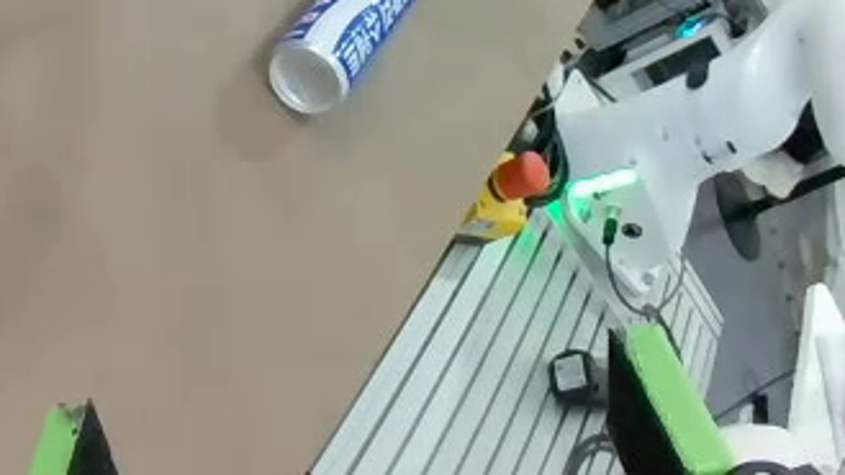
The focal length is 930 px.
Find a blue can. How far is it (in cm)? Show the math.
Pixel: (317, 65)
Edges: (311, 5), (373, 54)
Size in the image = √((373 - 311)² + (54 - 5)²) = 79 px
True size ≈ 4.8 cm
Depth = focal length · true size / size in the image = 930 · 4.8 / 79 = 56.5 cm
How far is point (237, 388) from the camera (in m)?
0.454
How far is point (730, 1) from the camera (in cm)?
227.9
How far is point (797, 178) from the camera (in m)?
2.762
